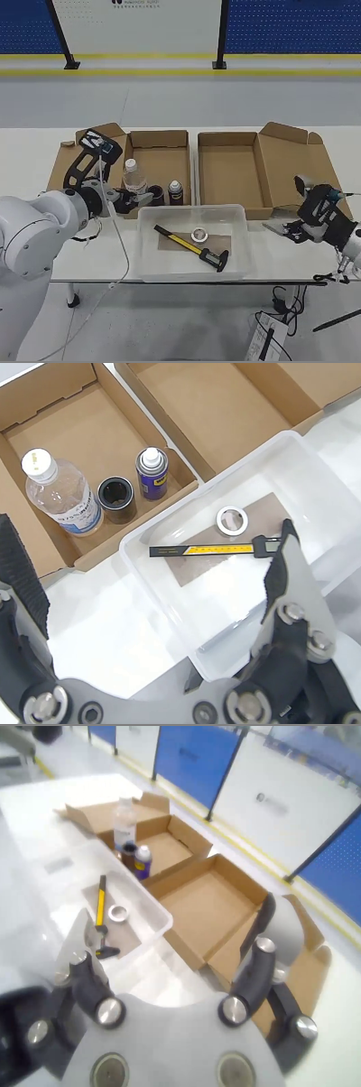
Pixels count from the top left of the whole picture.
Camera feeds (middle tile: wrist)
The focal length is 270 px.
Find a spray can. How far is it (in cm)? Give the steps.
Position in the image: (152, 473)
Edge pixels: (137, 473), (167, 473)
Apparent size = 167 − 137 = 30 px
Real size ≈ 4.0 cm
Depth = focal length × real size ÷ apparent size = 270 × 4.0 ÷ 30 = 36.0 cm
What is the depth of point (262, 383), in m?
0.489
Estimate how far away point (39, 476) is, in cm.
26.2
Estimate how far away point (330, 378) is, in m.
0.464
